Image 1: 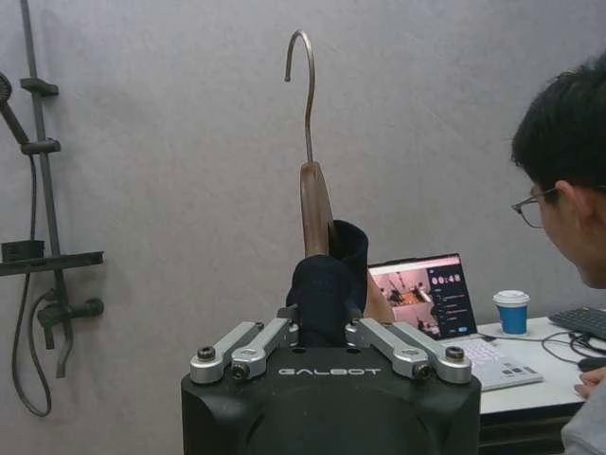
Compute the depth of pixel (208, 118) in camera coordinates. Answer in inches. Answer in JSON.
{"estimate_in": 46.9}

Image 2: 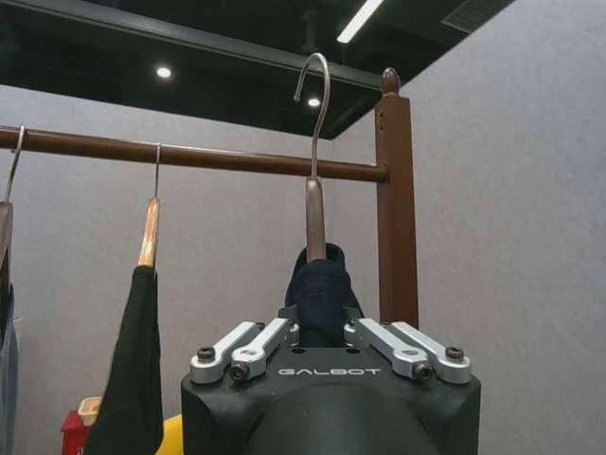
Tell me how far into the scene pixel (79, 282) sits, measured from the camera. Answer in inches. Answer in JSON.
{"estimate_in": 38.2}

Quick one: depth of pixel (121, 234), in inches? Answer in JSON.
{"estimate_in": 40.3}

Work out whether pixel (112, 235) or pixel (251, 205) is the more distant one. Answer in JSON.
{"estimate": "pixel (251, 205)"}

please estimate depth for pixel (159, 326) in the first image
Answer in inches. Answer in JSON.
{"estimate_in": 47.4}

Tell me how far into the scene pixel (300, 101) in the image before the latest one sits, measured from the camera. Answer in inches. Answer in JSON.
{"estimate_in": 46.2}

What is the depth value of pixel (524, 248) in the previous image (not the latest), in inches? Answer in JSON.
{"estimate_in": 47.0}

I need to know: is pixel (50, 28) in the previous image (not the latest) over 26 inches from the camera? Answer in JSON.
{"estimate": true}

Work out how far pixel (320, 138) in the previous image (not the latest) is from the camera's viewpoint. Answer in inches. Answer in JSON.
{"estimate_in": 46.8}

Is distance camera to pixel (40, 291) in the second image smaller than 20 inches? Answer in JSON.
{"estimate": false}

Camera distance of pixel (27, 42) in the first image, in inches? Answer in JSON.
{"estimate_in": 44.7}

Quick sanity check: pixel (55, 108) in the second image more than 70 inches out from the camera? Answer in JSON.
{"estimate": false}

